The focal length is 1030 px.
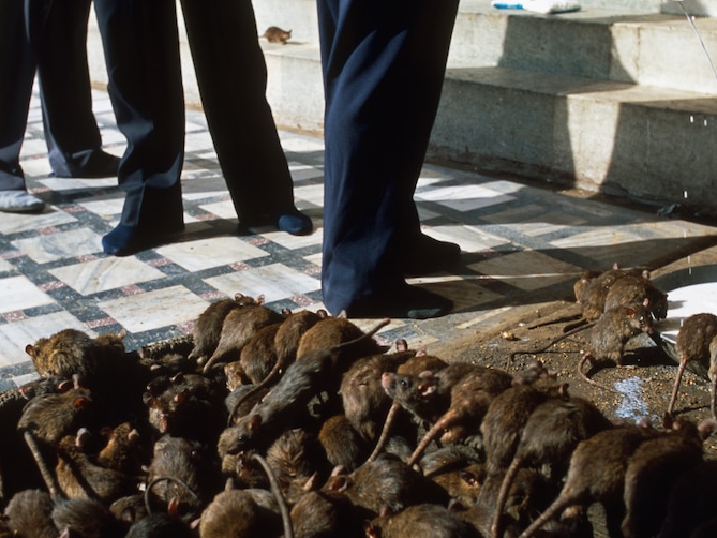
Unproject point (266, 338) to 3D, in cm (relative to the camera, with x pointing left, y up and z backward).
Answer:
(27, -20, -297)

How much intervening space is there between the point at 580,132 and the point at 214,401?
3162mm

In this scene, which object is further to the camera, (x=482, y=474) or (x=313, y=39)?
(x=313, y=39)

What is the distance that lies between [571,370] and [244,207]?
79.3 inches

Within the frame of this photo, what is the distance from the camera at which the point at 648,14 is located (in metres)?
6.05

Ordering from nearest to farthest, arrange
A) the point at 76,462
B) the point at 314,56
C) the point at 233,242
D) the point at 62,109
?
the point at 76,462
the point at 233,242
the point at 62,109
the point at 314,56

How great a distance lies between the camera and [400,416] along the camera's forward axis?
261 cm

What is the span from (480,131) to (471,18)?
958 mm

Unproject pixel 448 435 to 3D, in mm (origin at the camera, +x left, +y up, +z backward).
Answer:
(-214, -397, -2465)

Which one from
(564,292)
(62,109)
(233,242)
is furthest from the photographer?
(62,109)

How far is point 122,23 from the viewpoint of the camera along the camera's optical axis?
416 cm

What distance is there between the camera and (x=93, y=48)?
877 cm

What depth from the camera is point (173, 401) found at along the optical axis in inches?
107

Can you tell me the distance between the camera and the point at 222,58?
444 centimetres

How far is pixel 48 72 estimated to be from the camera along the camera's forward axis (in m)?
5.44

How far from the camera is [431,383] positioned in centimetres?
253

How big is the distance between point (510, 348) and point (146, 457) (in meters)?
1.18

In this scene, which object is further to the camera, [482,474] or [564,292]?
[564,292]

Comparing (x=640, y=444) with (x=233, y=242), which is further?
(x=233, y=242)

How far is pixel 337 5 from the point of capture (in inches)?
141

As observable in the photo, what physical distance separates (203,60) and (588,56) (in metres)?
2.46

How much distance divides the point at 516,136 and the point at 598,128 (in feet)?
1.81

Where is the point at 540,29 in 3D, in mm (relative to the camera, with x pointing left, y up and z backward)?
(-1066, 1401, -6045)
